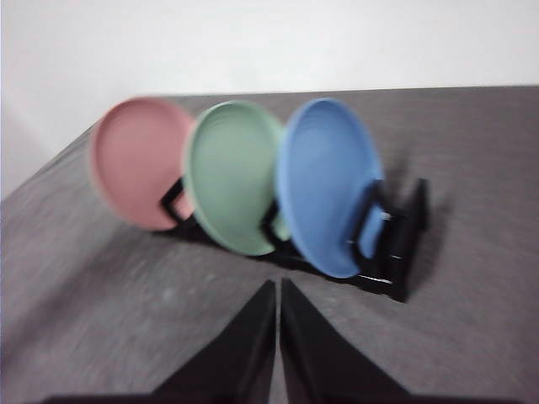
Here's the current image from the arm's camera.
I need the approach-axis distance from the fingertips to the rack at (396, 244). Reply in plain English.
Looking down the gripper's axis, the fingertips are behind the rack at (396, 244) by 237 mm.
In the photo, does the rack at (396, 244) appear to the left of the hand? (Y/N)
N.
